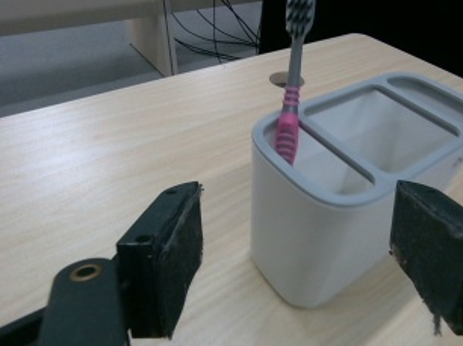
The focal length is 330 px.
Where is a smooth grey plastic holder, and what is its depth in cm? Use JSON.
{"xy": [394, 129], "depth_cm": 24.3}
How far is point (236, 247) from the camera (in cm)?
25.2
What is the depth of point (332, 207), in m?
0.141
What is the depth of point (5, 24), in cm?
115.1
